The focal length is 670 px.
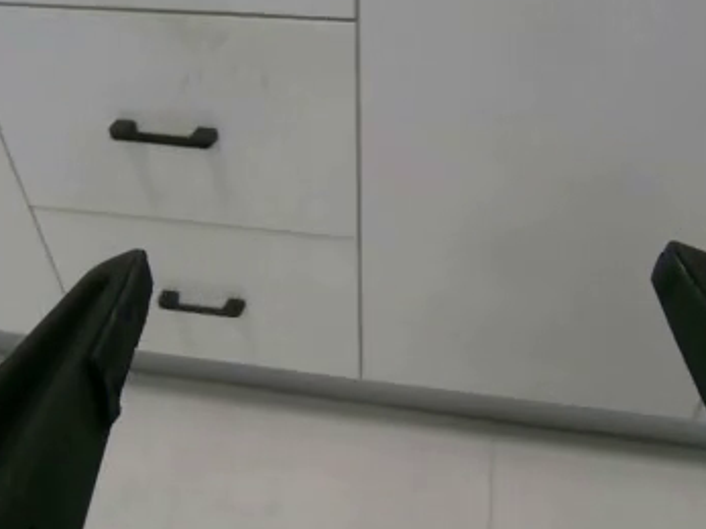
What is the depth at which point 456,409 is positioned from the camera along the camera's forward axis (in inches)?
33.23

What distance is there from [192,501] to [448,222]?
0.446m

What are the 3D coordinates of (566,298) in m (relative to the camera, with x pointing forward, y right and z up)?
(0.651, 0.209, -0.034)

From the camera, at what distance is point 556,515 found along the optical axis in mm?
744

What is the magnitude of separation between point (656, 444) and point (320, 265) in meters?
0.487

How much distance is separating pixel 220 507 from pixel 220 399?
0.156m

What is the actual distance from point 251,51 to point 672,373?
0.530 meters

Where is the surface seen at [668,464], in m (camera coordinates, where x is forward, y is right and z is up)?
(0.789, 0.384, -0.244)

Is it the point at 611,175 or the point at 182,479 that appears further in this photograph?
the point at 182,479

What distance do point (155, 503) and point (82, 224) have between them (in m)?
0.331

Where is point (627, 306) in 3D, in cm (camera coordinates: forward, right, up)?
(64.6, 26.8, -4.2)

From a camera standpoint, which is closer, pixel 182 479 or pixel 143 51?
pixel 143 51

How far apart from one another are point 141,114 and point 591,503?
639 millimetres

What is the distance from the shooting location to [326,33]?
1.743 feet

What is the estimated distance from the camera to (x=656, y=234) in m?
0.593

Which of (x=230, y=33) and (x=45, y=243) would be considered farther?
(x=45, y=243)

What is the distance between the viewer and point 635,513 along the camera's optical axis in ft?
2.443

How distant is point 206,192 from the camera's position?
2.129ft

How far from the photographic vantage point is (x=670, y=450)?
805 millimetres

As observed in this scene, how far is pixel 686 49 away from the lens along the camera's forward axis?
492 millimetres

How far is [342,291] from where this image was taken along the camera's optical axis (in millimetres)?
694
